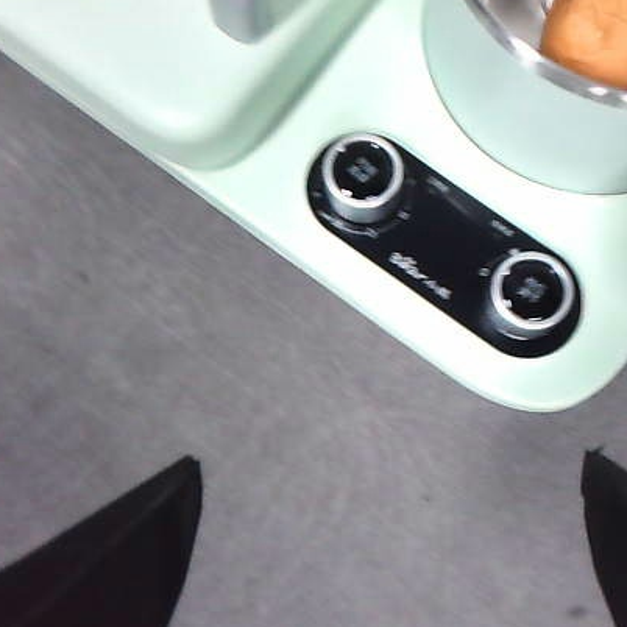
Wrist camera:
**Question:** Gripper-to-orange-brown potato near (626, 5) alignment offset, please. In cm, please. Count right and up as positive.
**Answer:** (7.9, 8.2)

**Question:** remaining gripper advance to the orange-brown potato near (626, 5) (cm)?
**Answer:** 15.6

